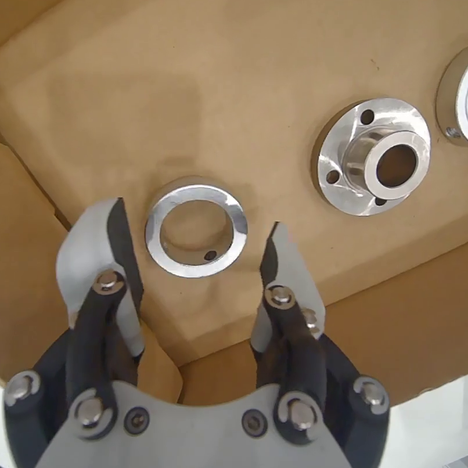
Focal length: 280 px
- the metal flanged hub at 373,157 width, estimated: 0.06 m.
